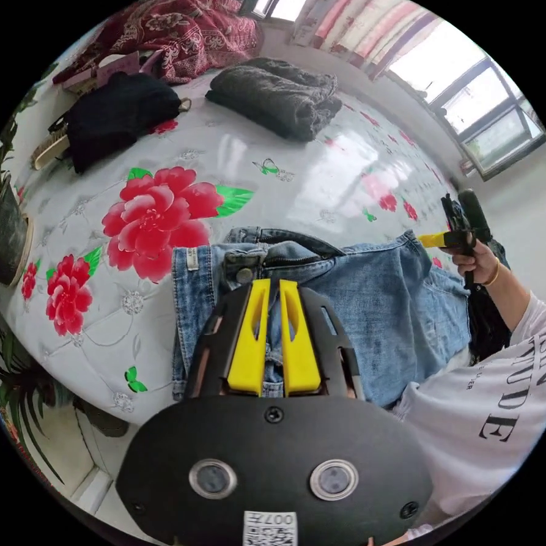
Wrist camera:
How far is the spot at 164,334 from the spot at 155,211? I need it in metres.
0.189 m.

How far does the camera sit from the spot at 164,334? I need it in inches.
7.6 in.

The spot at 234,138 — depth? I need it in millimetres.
322 mm.

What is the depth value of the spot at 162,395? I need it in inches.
6.4 in.

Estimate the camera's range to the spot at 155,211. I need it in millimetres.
232 mm.

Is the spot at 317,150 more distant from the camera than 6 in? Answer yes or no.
Yes.

